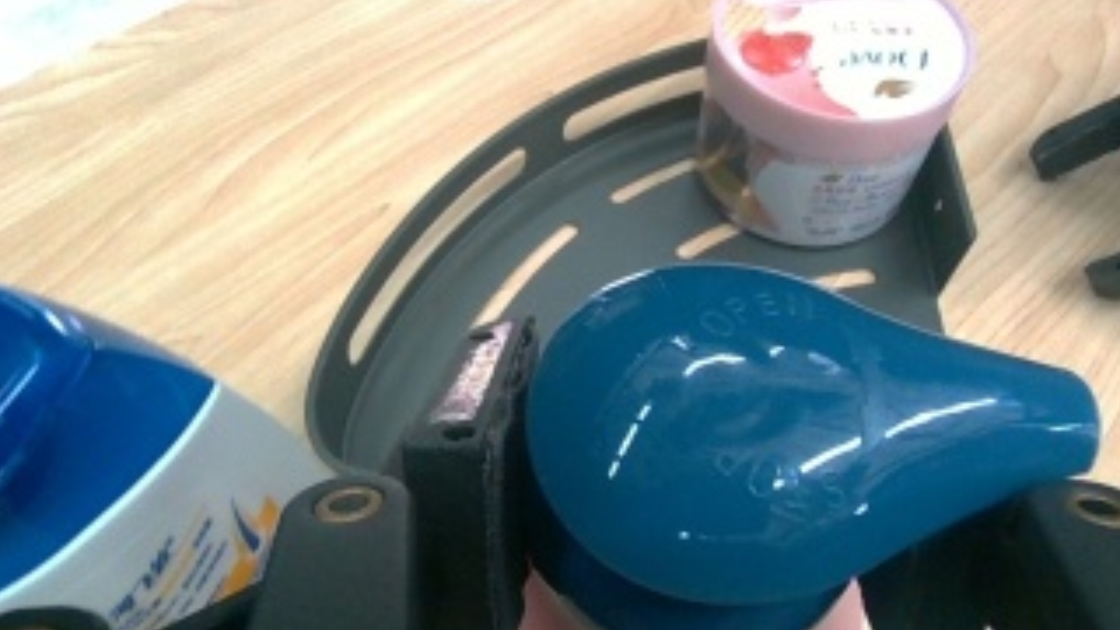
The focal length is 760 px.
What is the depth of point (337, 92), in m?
0.361
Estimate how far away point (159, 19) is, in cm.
38.8
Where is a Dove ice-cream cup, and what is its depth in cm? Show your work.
Pixel: (841, 47)
Edges: (707, 87), (947, 115)
Size in pixels = sqrt((947 - 707)^2 + (115 - 87)^2) = 242 px
Actual size: about 8.5 cm
Depth = focal length * actual size / size in pixels = 760 * 8.5 / 242 = 26.7 cm
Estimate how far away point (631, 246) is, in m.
0.315
